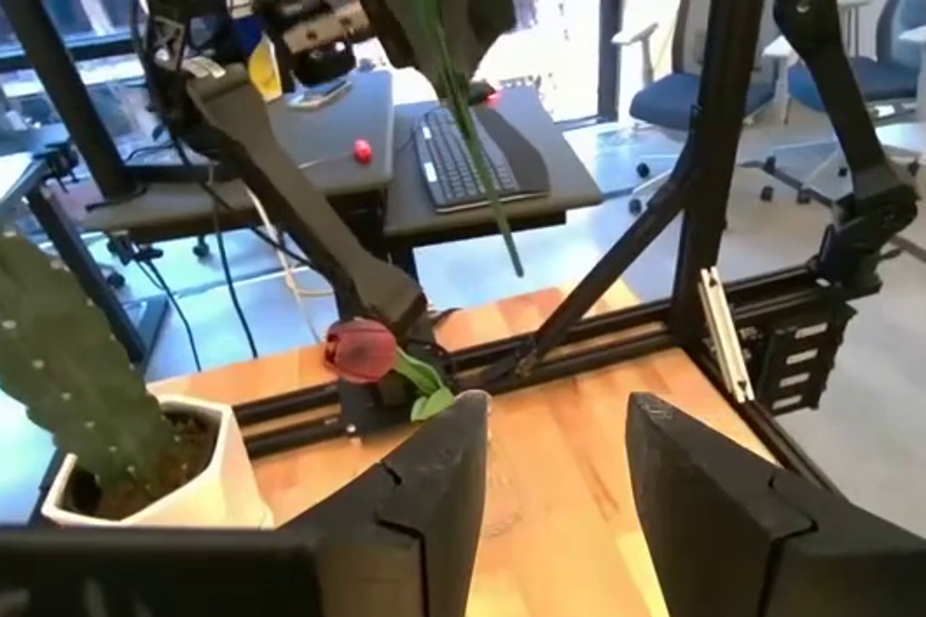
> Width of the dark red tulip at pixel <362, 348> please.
About 7.4 cm
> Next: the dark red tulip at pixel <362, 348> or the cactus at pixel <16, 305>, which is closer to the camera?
The cactus
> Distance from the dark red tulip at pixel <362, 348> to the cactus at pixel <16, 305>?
About 28.0 cm
